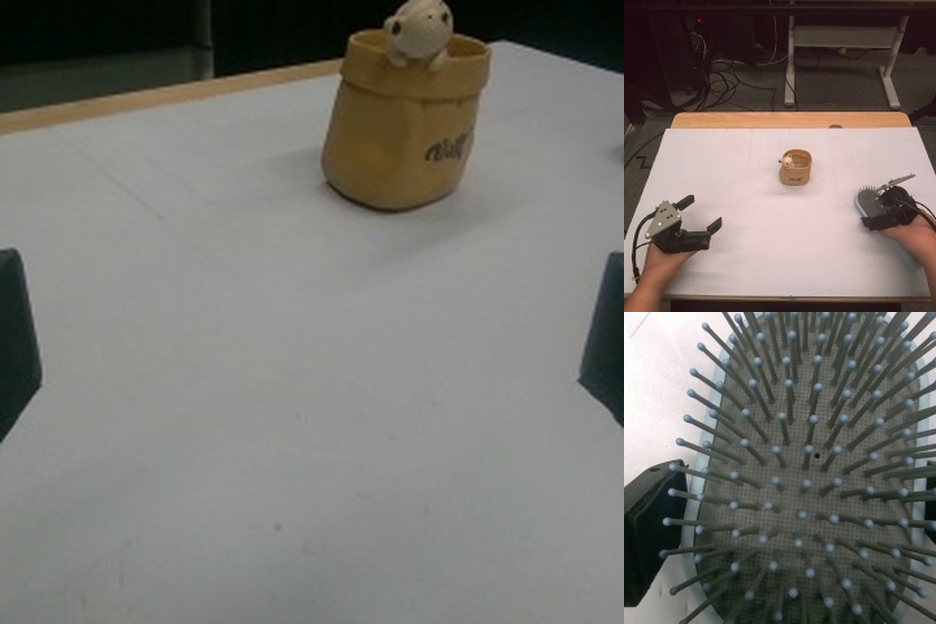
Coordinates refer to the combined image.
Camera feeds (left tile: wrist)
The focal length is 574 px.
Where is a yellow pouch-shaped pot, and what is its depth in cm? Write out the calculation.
Pixel: (401, 122)
Edges: (339, 86), (475, 117)
Size in the image = sqrt((475 - 339)**2 + (117 - 86)**2) = 139 px
Physical size ~ 7.3 cm
Distance from the camera = focal length * physical size / size in the image = 574 * 7.3 / 139 = 30.1 cm
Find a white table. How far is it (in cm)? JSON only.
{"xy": [251, 388], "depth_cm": 19.9}
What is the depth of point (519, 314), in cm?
24.2
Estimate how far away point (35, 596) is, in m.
0.138
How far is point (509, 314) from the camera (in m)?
0.241
